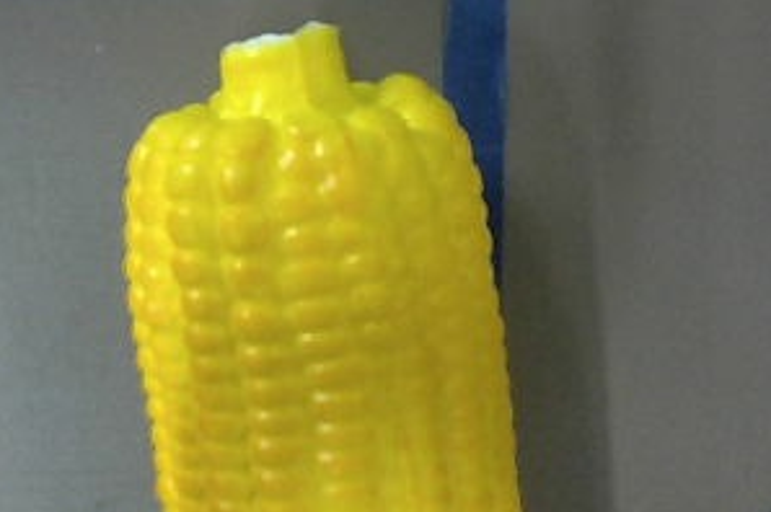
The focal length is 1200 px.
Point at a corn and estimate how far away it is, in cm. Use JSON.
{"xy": [319, 327], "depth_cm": 15.1}
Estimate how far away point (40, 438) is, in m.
0.199
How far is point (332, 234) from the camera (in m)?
0.151
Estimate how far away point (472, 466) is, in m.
0.158
